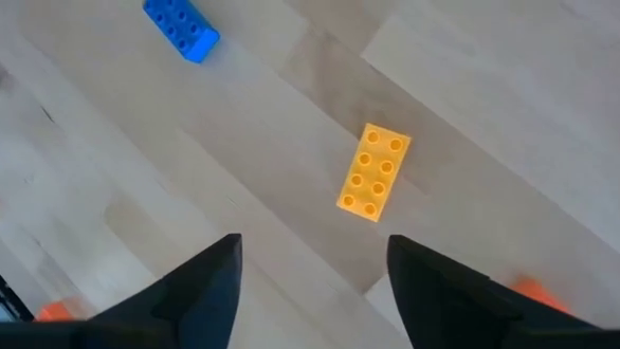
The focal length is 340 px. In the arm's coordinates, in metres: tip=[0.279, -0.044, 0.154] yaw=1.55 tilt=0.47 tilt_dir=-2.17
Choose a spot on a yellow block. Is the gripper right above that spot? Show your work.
Yellow block: at (372, 172)
Spot straight below the gripper: (384, 193)
Error right in the picture: about -0.008 m
Error up in the picture: about 0.014 m
Picture right, in the arm's axes = (cos(yaw), sin(yaw)) = (cos(1.55), sin(1.55)) = (0.021, 1.000)
Picture up, in the arm's axes = (-sin(yaw), cos(yaw)) = (-1.000, 0.021)
Move = error right * picture right + error up * picture up = -0.008 * (0.021, 1.000) + 0.014 * (-1.000, 0.021) = (-0.014, -0.008) m
Target = tip + move = (0.279, -0.044) + (-0.014, -0.008) = (0.265, -0.052) m
Length of the move = sqrt((-0.014)^2 + (-0.008)^2) = 0.016 m
Lined up (within 0.02 m)? 0.016 < 0.02, so yes
